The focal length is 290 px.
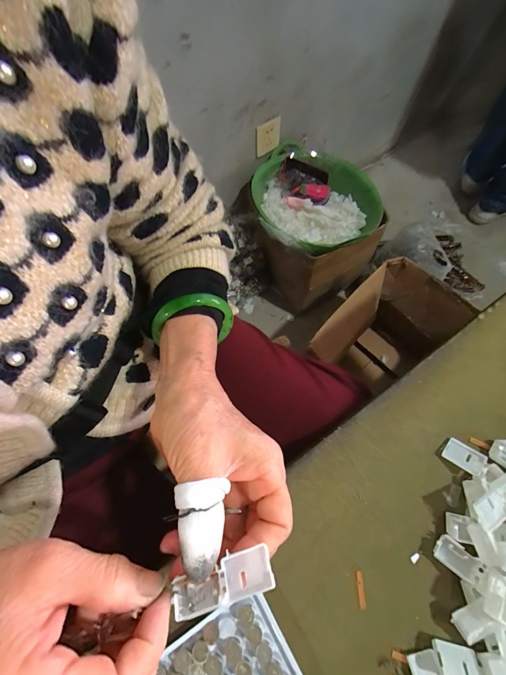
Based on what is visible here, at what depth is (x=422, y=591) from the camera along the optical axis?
0.695 ft

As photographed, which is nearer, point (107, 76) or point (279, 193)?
point (107, 76)

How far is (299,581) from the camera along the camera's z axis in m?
0.213

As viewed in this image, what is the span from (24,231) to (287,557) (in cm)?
26.9

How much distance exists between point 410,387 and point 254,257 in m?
0.789

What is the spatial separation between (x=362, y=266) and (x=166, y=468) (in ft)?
3.014

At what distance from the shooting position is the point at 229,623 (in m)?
0.200

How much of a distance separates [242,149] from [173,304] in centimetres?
80.3

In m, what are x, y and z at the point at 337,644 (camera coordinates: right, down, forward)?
(0.058, 0.210, 0.199)

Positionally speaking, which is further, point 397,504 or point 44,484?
point 44,484

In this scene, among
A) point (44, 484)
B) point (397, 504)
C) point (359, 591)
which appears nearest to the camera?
point (359, 591)

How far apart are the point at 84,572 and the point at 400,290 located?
0.905 meters

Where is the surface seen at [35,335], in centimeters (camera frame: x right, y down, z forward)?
(-12.2, -0.1, 16.3)

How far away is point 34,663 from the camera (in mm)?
115

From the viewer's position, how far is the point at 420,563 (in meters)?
0.217

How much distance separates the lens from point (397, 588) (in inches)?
8.35

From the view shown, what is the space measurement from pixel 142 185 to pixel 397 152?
2242 millimetres

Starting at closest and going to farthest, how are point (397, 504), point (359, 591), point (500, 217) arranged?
1. point (359, 591)
2. point (397, 504)
3. point (500, 217)

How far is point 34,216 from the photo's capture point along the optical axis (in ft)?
0.486

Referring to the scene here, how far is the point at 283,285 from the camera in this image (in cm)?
104.3

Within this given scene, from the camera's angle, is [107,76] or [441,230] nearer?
[107,76]

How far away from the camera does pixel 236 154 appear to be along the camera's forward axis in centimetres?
85.5

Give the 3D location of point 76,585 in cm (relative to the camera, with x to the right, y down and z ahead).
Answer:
(-8.5, 11.9, 14.0)
